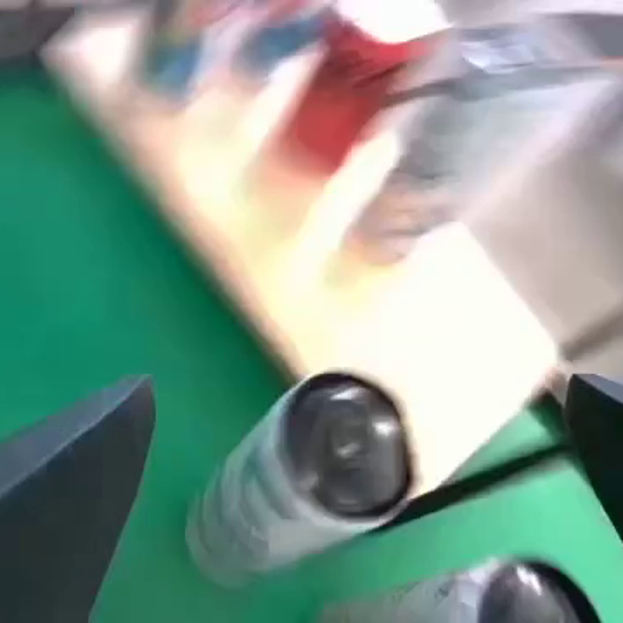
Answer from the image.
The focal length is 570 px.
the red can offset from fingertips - 2.1 centimeters to the right / 9.3 centimeters up / 26.7 centimeters forward.
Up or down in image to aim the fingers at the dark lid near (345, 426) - Down.
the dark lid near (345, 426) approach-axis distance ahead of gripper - 7.7 centimeters.
